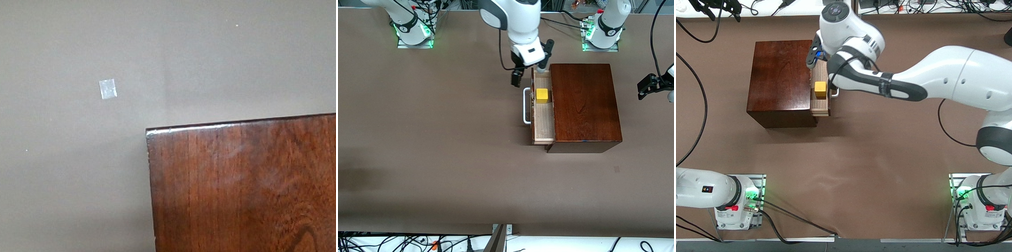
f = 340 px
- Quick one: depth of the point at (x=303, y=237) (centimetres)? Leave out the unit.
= 35.2
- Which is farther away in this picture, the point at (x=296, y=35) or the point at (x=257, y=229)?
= point at (x=296, y=35)
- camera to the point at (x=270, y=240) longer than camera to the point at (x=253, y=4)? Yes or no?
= No.
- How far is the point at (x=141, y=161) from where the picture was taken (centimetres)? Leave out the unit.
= 55.0
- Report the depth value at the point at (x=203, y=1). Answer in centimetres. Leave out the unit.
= 56.7
